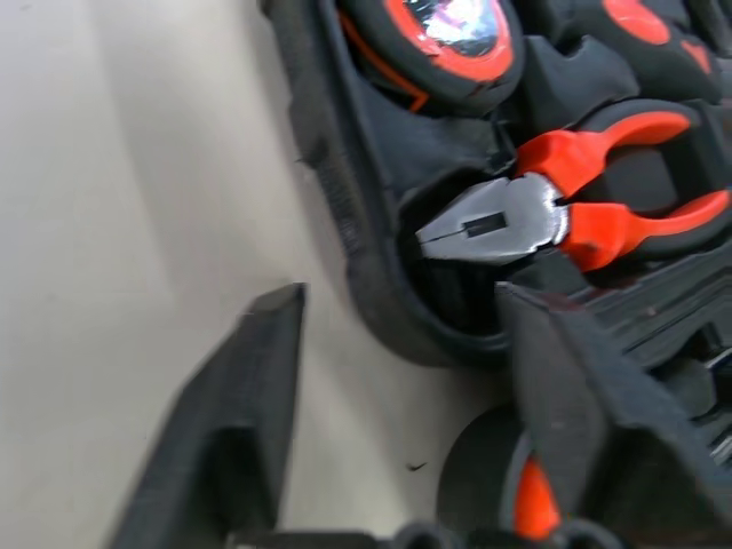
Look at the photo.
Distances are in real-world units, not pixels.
direct distance point (x=190, y=300)–point (x=63, y=363): 1.0 inches
point (x=277, y=150) camera depth: 4.7 inches
distance to point (x=540, y=32) minus distance to point (x=7, y=166): 1.8 inches
